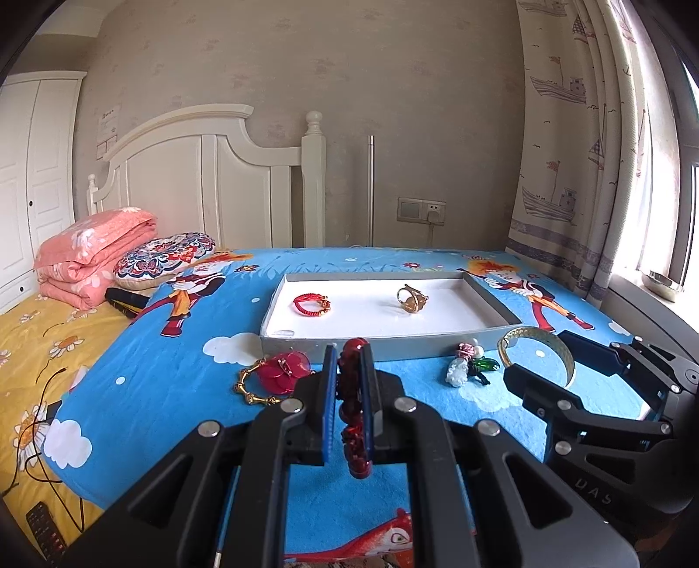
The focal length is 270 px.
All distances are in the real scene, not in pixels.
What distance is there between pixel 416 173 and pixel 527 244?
17.91 inches

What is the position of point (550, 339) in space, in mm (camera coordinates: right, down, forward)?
(144, 37, 151)

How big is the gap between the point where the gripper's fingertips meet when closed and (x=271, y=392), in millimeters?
113

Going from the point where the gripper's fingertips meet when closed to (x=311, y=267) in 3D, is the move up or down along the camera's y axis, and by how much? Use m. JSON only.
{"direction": "up", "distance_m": 0.075}

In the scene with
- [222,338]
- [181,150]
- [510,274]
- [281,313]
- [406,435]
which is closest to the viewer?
[406,435]

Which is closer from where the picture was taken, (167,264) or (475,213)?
(167,264)

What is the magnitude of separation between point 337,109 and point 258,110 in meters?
0.31

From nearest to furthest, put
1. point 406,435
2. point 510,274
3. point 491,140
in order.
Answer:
1. point 406,435
2. point 510,274
3. point 491,140

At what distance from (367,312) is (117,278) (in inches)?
29.38

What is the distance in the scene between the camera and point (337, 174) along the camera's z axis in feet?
2.99

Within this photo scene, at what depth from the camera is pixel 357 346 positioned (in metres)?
0.13

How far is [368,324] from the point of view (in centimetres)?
32.9

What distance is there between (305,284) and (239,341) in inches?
5.63

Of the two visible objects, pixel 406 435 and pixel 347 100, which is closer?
pixel 406 435

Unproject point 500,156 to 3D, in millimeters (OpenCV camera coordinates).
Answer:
(563, -487, 796)

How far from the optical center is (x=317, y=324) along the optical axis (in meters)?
0.33

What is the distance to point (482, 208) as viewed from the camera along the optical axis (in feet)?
2.90

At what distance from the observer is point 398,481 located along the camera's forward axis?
0.14m

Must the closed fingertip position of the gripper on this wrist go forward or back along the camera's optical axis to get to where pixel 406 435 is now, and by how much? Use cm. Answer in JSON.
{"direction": "back", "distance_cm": 6.0}

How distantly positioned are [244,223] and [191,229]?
0.29 m

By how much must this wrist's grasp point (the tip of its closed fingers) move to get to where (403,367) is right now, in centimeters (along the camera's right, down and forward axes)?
(5.5, 4.5, 12.7)

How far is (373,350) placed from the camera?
0.845 feet

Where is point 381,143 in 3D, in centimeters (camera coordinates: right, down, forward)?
(11.7, -51.0, 85.3)

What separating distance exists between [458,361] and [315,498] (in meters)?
0.18

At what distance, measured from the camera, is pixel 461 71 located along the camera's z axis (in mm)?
695

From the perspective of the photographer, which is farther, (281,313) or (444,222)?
(444,222)

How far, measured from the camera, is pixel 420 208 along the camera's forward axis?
0.92 m
